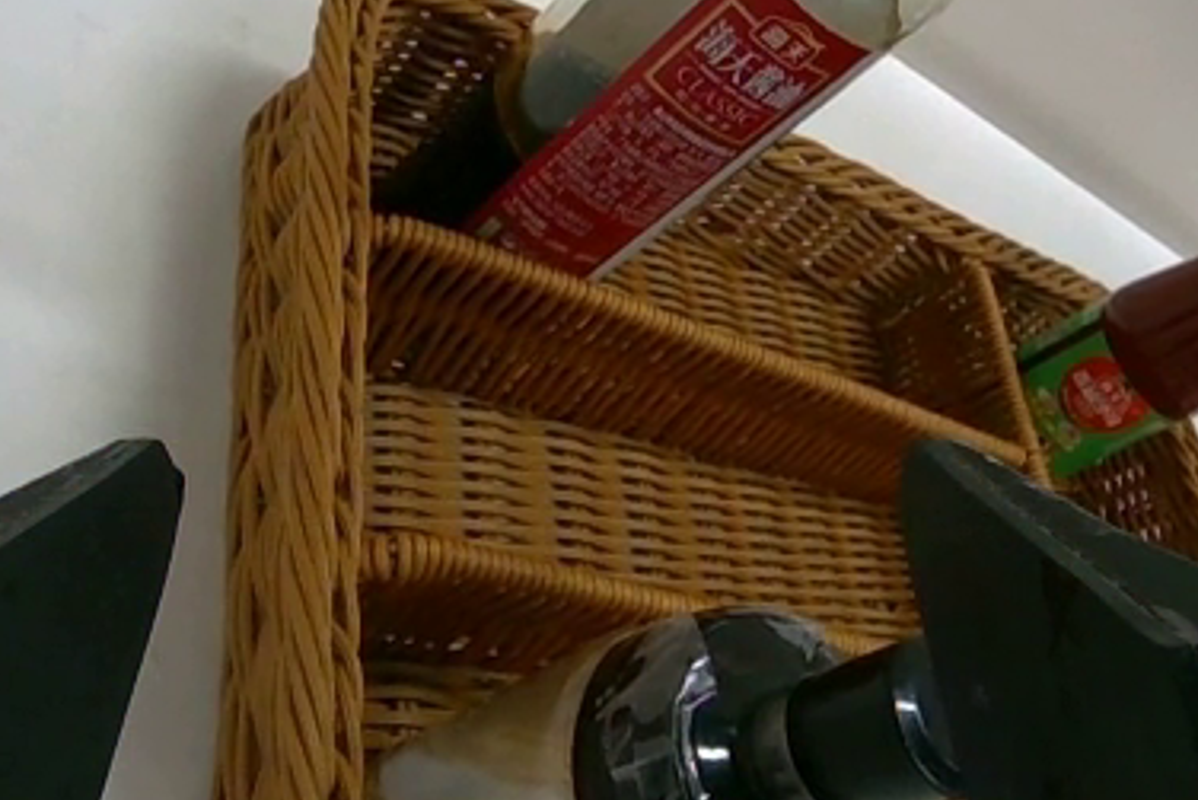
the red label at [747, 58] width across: 3.4 cm
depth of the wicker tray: 35.6 cm
